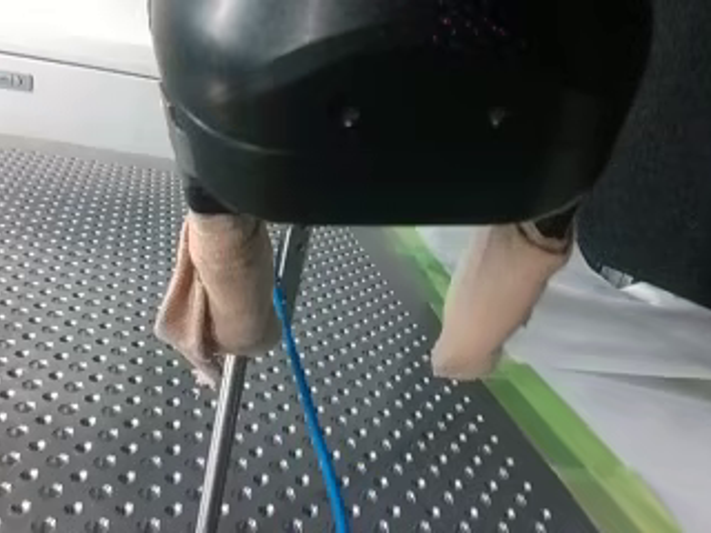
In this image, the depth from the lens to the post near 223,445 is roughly 23 cm.
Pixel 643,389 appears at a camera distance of 50 cm.
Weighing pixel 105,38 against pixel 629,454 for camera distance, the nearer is pixel 629,454.
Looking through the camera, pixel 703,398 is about 51 cm away.
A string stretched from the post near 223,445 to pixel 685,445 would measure 33 cm.
